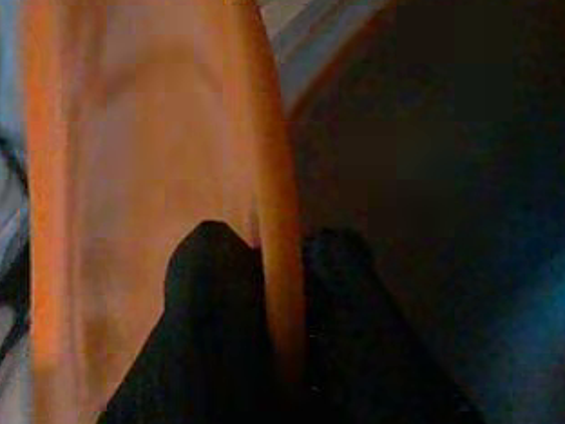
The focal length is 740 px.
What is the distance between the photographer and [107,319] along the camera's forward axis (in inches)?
7.14

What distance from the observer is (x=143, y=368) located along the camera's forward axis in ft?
0.23

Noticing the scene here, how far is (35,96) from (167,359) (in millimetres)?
190

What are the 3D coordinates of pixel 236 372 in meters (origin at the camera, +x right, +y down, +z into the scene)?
(-0.004, 0.015, 0.069)

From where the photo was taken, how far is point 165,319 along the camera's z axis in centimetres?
7.5

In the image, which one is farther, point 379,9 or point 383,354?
point 379,9

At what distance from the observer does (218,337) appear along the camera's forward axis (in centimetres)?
7.1

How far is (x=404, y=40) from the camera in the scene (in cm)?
26.5

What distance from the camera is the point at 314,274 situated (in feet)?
0.26

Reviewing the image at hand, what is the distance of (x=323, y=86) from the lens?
278 millimetres

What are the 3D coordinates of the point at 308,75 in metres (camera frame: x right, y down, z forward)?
(0.010, -0.053, 0.283)

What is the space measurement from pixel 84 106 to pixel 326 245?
5.06 inches

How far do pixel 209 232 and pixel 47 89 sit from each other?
157 mm

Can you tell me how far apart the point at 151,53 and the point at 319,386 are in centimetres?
9.6

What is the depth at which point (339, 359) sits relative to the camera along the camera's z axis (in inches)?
2.73

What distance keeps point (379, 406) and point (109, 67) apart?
0.13m

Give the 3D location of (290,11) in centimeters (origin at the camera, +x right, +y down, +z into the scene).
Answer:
(0.3, -8.7, 31.9)

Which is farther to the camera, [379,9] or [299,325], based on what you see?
[379,9]

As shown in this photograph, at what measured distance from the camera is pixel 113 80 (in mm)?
170

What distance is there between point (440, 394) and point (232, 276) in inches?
0.97
